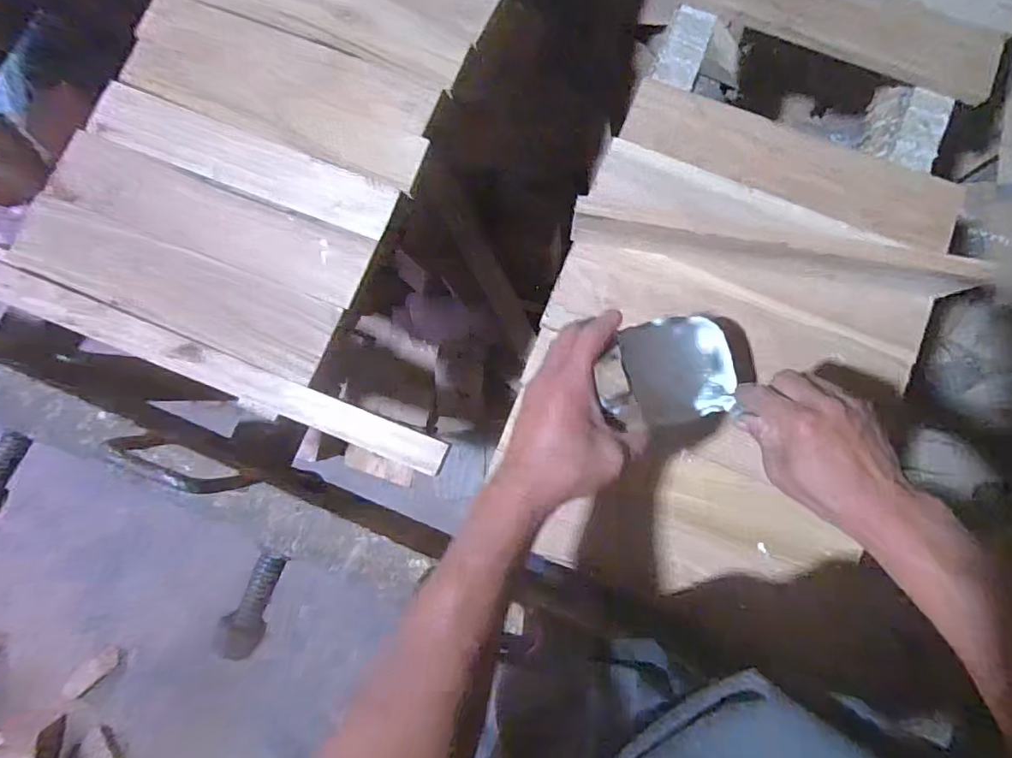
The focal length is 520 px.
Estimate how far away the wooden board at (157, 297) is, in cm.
60.6
